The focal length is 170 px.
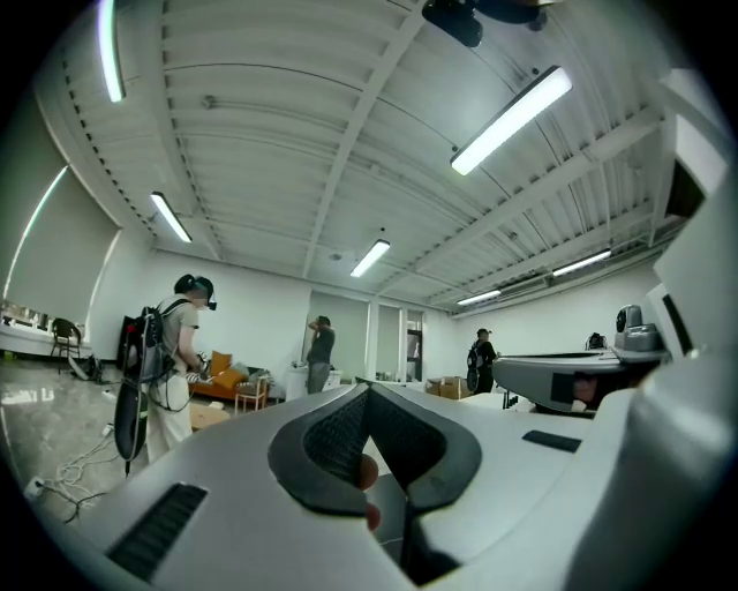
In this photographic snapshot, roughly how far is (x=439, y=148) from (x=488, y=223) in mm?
1158

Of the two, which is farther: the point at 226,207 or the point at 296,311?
the point at 296,311

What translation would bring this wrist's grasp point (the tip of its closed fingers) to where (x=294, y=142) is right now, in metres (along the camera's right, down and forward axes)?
(-0.700, -1.488, 1.123)

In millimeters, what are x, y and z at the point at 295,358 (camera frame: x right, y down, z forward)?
(-1569, 1330, 3455)

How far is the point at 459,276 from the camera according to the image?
3.539 m

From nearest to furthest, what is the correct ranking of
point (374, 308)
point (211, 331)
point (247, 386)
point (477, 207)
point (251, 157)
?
1. point (251, 157)
2. point (477, 207)
3. point (247, 386)
4. point (211, 331)
5. point (374, 308)

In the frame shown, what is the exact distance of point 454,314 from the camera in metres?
5.321

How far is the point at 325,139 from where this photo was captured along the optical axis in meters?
1.229

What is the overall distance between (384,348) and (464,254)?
9.898 feet

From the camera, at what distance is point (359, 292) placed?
14.810ft

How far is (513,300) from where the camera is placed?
12.420 feet

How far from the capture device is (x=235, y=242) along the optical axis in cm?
277.1

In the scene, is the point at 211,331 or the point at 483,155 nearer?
the point at 483,155

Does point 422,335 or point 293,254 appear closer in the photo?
point 293,254

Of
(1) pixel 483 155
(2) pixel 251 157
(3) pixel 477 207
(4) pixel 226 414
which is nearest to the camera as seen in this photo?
(1) pixel 483 155

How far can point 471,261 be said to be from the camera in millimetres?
2952

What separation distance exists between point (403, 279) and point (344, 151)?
2744mm

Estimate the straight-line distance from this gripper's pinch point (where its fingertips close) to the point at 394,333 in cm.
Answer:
480.8

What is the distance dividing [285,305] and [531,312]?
20.113ft

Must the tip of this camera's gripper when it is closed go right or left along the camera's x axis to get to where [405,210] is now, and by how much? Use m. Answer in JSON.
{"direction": "right", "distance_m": 0.449}

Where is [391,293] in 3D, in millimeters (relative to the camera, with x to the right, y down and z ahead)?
(601, -72, 4625)

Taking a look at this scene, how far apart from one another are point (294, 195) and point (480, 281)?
3920 millimetres

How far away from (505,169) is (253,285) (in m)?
4.558

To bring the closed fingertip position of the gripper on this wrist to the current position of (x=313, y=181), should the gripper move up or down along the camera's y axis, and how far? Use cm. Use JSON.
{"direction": "up", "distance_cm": 132.7}

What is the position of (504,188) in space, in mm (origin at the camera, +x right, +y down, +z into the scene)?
(1526, -1216, 1481)

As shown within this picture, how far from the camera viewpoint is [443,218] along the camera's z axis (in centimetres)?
209.9

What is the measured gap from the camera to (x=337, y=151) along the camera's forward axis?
1348 mm
